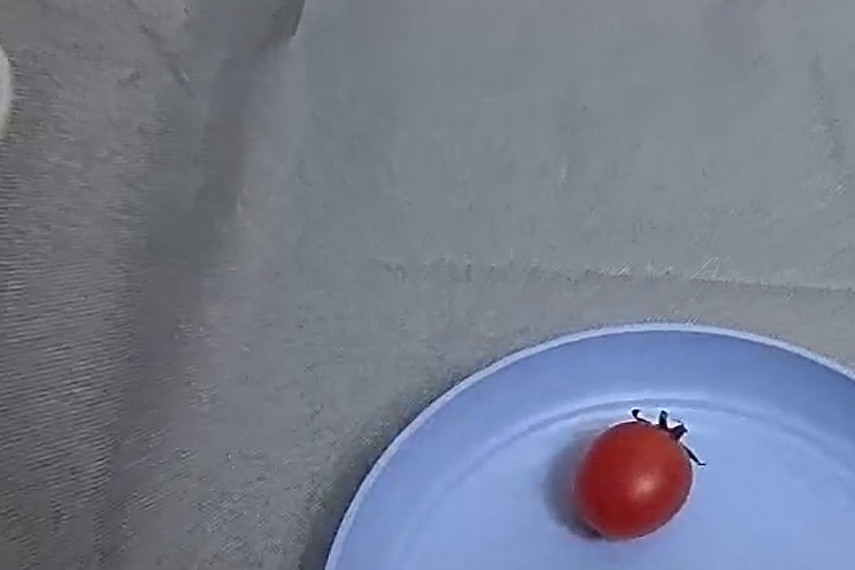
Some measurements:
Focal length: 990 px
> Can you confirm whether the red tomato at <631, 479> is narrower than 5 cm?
yes
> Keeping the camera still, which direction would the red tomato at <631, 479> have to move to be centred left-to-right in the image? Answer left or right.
left
